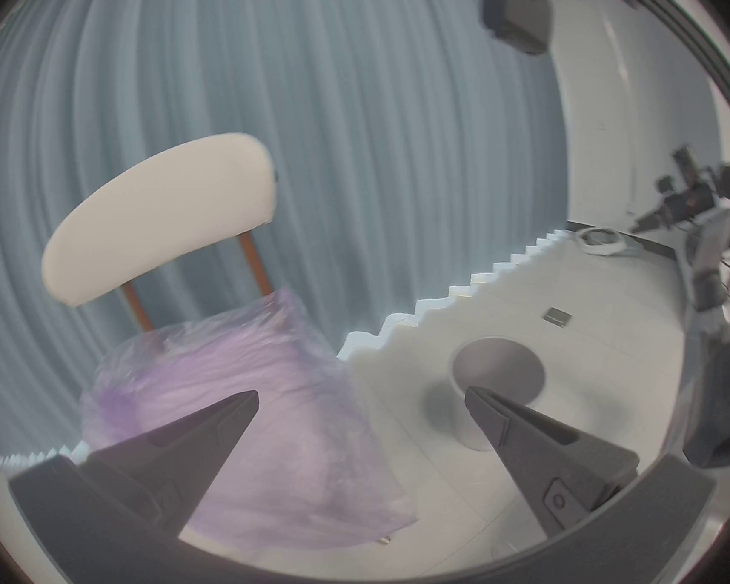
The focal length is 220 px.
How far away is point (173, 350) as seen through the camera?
0.971ft

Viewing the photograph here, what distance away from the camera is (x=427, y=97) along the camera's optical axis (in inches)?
26.38

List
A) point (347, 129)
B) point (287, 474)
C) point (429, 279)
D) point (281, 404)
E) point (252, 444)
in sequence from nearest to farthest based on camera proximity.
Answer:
point (287, 474) → point (252, 444) → point (281, 404) → point (347, 129) → point (429, 279)

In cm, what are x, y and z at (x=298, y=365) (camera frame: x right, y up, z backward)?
(-9.0, -10.1, -28.4)

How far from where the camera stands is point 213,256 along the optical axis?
0.600m

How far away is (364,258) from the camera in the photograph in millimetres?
771

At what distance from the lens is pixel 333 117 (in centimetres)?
55.9

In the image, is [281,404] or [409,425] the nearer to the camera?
[281,404]

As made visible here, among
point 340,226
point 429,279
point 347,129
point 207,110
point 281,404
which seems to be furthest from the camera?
point 429,279

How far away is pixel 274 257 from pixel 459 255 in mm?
876

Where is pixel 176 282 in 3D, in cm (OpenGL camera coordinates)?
(-55.6, 2.4, -52.2)

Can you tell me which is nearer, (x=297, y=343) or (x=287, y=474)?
(x=287, y=474)

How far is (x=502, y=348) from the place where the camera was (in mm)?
515

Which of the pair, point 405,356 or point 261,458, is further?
point 405,356

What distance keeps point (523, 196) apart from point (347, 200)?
1.188 metres

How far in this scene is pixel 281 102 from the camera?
49.5cm

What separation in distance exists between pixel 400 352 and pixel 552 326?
676mm

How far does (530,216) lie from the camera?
4.010 feet

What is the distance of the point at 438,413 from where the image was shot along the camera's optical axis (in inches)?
23.87

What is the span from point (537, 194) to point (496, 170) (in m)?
0.539

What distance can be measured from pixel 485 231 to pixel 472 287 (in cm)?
32.3

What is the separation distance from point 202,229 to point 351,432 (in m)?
0.380

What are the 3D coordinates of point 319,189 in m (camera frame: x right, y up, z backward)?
(-0.153, 0.350, -0.698)
